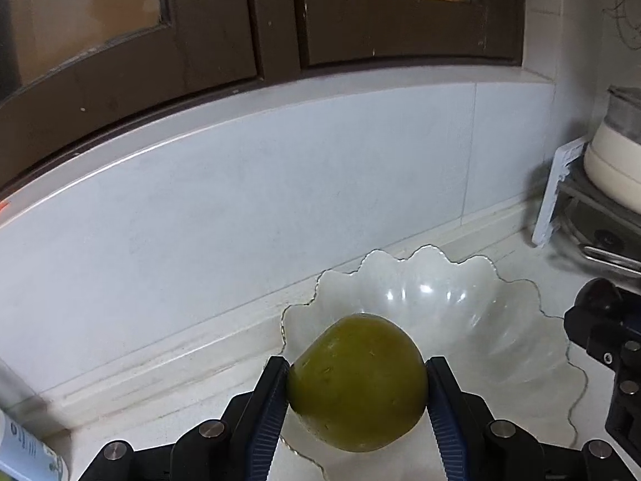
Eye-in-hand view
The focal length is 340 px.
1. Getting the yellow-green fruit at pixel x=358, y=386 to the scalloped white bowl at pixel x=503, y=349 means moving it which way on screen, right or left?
right
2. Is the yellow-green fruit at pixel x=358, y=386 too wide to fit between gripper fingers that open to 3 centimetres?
yes
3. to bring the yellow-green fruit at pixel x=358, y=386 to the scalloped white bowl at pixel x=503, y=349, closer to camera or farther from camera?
farther
